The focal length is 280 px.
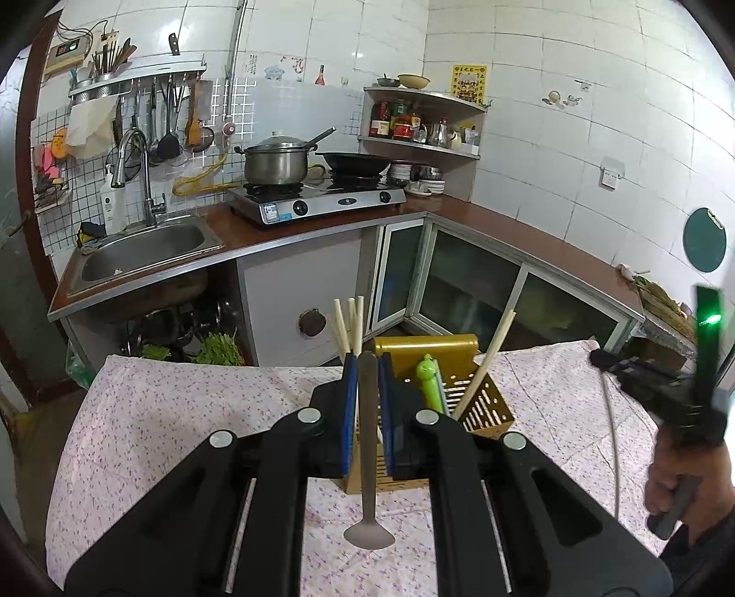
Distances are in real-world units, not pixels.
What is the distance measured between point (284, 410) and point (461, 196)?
1.769m

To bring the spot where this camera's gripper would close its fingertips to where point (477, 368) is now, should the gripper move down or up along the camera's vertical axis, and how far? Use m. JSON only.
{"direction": "down", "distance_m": 0.046}

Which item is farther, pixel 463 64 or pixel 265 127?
pixel 463 64

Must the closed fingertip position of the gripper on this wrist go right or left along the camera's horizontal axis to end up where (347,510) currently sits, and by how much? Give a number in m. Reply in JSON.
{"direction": "left", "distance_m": 0.021}

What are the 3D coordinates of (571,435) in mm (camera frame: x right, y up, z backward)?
(330, -229, -327)

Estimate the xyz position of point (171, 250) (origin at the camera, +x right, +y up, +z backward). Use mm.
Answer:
(-750, 165, -895)

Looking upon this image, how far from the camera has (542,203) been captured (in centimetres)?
136.9

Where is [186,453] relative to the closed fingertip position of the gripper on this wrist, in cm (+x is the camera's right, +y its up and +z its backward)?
(-22.1, -16.1, -12.4)

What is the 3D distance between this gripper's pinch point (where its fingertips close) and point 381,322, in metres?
1.399

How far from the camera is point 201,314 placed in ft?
3.790

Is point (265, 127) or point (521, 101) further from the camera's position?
point (521, 101)

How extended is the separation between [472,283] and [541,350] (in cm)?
82.6

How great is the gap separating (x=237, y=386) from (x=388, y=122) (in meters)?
1.624

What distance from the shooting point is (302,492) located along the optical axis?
5.3 cm

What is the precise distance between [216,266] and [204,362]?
1.139 feet

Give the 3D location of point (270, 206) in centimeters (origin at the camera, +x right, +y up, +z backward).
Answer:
(-30.6, 27.4, -83.6)

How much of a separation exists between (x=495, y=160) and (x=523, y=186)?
242 mm

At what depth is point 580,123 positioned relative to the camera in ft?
3.313

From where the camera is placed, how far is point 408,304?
1600mm

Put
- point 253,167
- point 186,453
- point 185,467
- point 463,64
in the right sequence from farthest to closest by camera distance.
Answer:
point 463,64 > point 253,167 > point 186,453 > point 185,467

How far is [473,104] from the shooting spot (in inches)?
51.90

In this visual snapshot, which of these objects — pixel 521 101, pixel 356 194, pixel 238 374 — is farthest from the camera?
pixel 521 101

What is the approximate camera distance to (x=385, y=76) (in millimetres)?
1407

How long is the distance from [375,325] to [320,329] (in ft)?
1.091

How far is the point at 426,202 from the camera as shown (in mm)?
1493

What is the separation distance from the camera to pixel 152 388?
31.6 centimetres

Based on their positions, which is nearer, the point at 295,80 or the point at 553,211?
the point at 295,80
